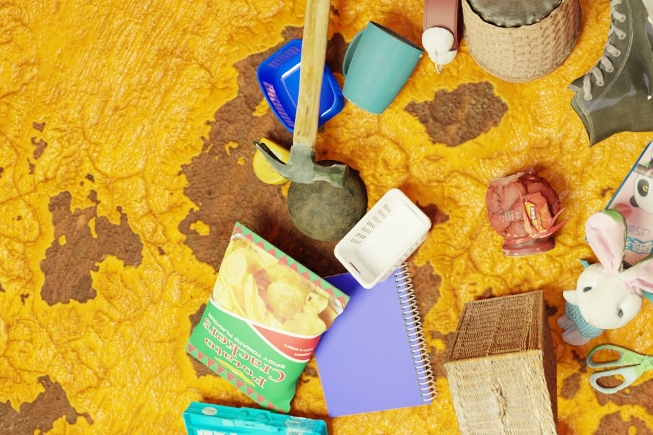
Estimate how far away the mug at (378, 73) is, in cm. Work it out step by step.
Edges: (397, 33), (354, 104)
True span ≈ 11.4 cm
Apparent span = √((397 − 354)² + (104 − 33)²) = 83 px
Focal length ≈ 600 px
Depth = focal length × true span / apparent span = 600 × 11.4 / 83 = 82.4 cm
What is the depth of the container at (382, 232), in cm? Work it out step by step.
Edges: (416, 205), (350, 273)
True span ≈ 13.3 cm
Apparent span = √((416 − 350)² + (273 − 205)²) = 95 px
Depth = focal length × true span / apparent span = 600 × 13.3 / 95 = 84.0 cm
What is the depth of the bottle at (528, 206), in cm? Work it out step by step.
Edges: (509, 174), (543, 252)
True span ≈ 11.0 cm
Apparent span = √((543 − 509)² + (252 − 174)²) = 85 px
Depth = focal length × true span / apparent span = 600 × 11.0 / 85 = 77.6 cm
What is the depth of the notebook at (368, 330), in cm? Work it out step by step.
Edges: (349, 273), (380, 411)
True span ≈ 20.9 cm
Apparent span = √((380 − 349)² + (411 − 273)²) = 141 px
Depth = focal length × true span / apparent span = 600 × 20.9 / 141 = 88.9 cm
